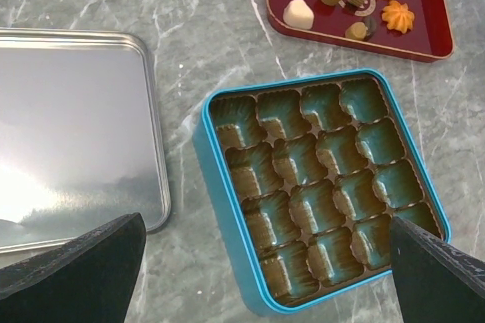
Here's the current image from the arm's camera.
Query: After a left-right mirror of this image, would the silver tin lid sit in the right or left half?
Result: right
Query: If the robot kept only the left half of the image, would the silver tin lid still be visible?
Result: yes
